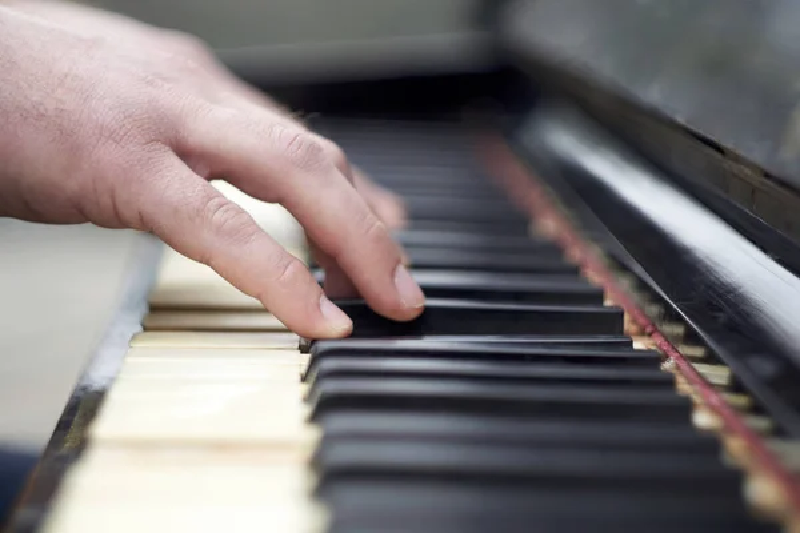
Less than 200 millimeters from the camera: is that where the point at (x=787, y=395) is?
No.
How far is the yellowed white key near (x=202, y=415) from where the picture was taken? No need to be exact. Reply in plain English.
Close to 351 millimeters.
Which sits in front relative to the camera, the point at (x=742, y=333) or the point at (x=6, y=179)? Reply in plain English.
the point at (x=742, y=333)
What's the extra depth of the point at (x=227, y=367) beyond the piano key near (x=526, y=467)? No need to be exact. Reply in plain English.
The gap is 59 millimeters.
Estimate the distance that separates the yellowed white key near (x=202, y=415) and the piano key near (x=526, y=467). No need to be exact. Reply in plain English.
Roughly 80 millimeters in a straight line.
